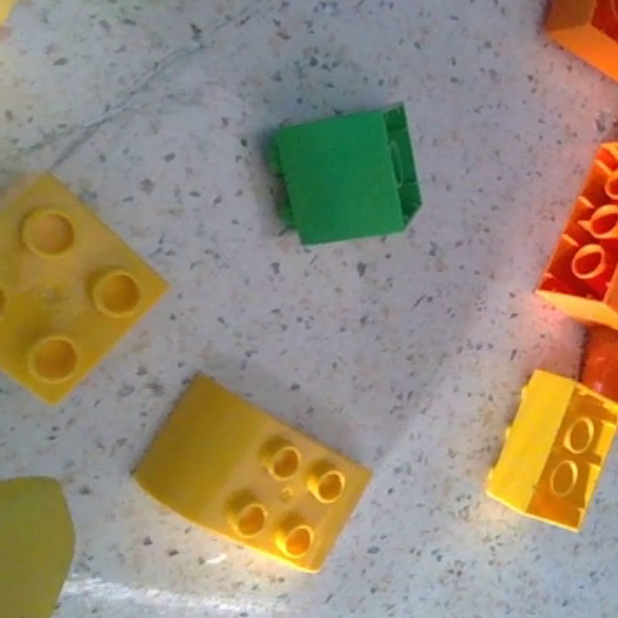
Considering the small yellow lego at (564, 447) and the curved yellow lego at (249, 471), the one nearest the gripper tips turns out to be the curved yellow lego.
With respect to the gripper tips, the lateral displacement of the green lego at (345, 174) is 1.5 centimeters left.
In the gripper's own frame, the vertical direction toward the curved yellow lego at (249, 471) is down.
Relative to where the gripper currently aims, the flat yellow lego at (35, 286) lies 6.7 centimeters left and 1.4 centimeters up.
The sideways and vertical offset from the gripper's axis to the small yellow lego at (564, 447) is 5.6 centimeters right and 9.0 centimeters down.
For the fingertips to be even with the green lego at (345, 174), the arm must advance 9.6 centimeters.
